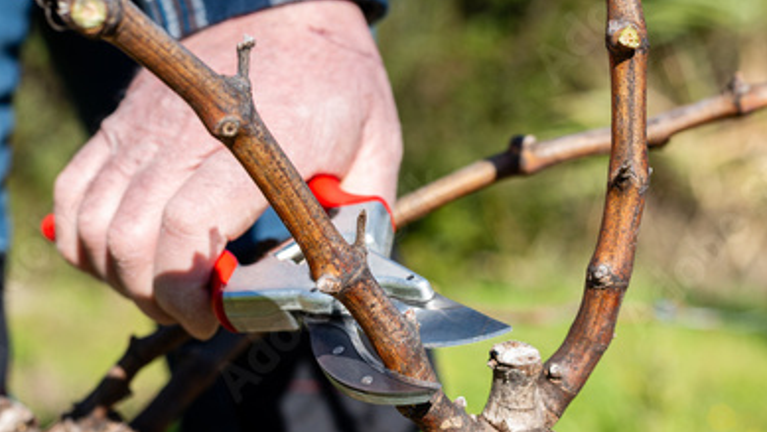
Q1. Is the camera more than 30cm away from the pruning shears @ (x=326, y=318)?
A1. yes

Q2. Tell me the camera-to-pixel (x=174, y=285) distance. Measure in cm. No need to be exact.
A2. 60cm

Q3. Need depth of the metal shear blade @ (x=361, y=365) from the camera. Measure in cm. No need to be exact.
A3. 54cm

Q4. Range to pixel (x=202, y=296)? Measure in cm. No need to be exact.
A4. 61cm

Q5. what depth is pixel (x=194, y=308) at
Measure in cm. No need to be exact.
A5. 61cm

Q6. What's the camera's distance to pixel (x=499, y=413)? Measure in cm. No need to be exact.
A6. 58cm

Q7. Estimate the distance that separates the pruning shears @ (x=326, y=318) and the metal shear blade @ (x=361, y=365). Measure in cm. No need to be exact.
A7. 5cm

